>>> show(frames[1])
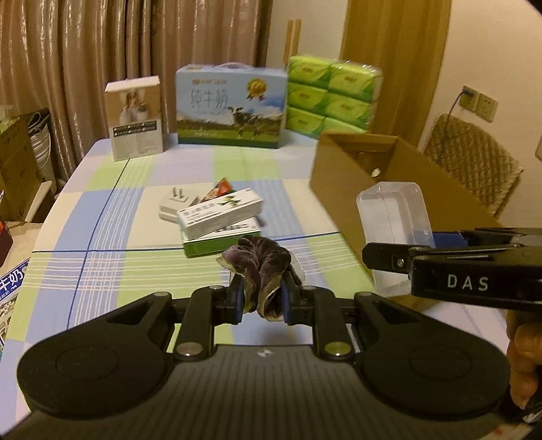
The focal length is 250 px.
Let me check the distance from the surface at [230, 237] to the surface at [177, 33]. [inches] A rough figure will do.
52

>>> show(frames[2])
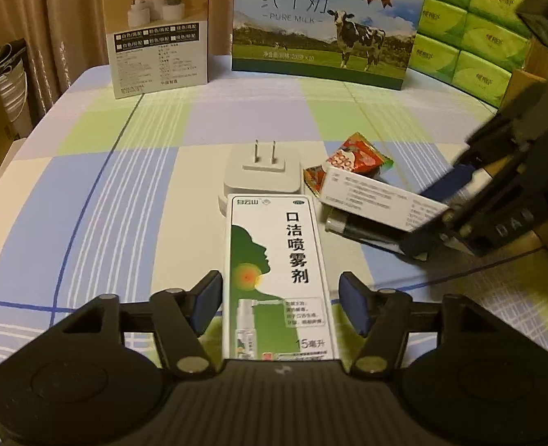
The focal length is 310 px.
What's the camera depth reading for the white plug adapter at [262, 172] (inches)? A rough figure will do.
9

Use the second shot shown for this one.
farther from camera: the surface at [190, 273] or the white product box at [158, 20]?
white product box at [158, 20]

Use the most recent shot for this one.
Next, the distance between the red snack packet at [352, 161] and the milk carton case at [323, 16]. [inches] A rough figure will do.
10

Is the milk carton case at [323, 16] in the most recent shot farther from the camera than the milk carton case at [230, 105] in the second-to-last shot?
No.

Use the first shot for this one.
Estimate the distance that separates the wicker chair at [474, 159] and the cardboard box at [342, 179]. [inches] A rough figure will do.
26

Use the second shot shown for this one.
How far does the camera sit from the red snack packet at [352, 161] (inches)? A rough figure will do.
10

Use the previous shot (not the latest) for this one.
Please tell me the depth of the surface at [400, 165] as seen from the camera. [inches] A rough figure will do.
20

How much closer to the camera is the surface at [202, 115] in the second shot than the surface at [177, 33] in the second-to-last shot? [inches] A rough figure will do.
29

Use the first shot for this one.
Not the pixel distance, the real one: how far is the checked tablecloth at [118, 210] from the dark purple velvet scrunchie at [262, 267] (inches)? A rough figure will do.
15

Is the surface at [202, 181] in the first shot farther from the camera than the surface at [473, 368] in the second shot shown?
Yes.

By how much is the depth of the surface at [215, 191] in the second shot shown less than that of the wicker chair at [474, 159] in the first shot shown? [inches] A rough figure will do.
16

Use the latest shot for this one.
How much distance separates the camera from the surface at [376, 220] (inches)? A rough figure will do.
8

